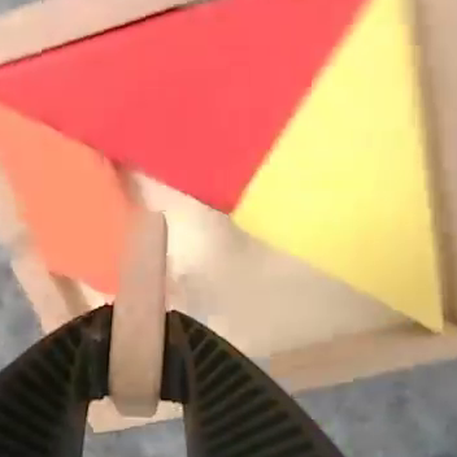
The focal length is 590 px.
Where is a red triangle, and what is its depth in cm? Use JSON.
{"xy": [185, 95], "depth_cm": 13.8}
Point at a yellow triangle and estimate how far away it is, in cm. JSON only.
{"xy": [338, 194], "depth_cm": 15.2}
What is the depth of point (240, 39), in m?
0.13
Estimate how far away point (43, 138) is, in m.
0.14
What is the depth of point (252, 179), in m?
0.15
